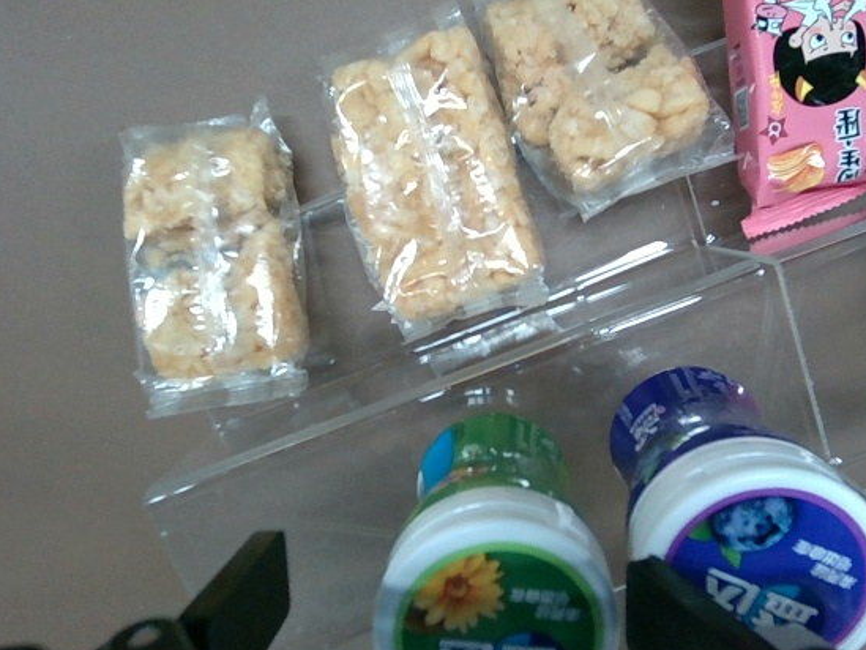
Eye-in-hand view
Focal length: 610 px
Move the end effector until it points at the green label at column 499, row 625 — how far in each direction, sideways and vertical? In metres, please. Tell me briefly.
You'd go 0.008 m right and 0.008 m down.

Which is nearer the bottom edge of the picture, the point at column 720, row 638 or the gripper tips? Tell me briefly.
The point at column 720, row 638 is closer to the bottom edge than the gripper tips.

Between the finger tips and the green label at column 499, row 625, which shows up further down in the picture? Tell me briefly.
The green label at column 499, row 625 is further down in the picture.

